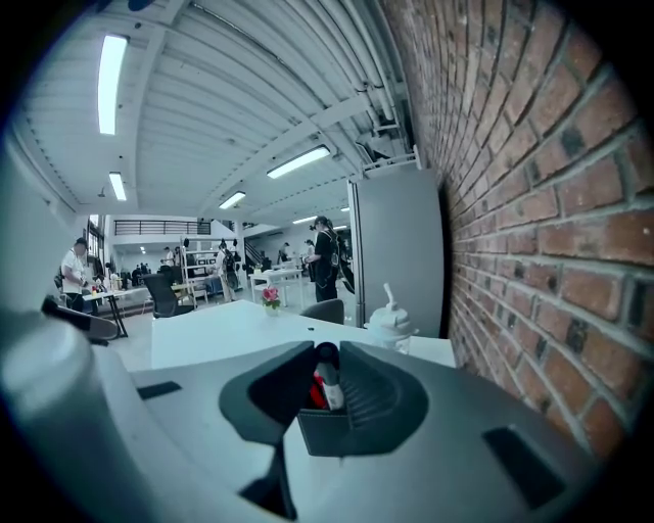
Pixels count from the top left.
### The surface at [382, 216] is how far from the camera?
about 0.91 meters

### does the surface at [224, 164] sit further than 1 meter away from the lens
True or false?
true

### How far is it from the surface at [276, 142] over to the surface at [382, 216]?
about 2.28 meters

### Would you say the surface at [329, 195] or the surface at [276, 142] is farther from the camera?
the surface at [329, 195]

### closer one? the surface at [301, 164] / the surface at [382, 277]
the surface at [382, 277]

